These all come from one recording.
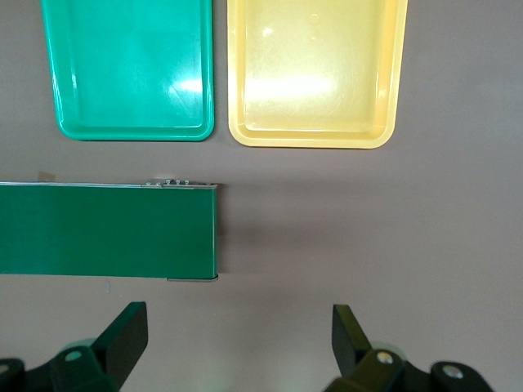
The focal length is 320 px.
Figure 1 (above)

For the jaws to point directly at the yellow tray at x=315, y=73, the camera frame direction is up.
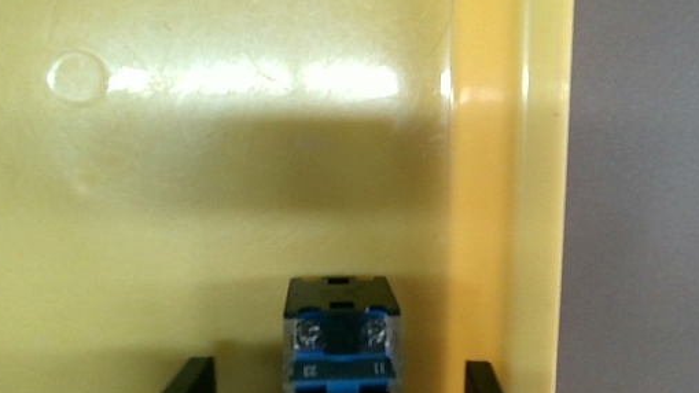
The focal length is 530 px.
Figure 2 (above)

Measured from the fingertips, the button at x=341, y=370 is 3 centimeters away.
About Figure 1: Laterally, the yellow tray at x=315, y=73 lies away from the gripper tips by 10 centimeters to the right.
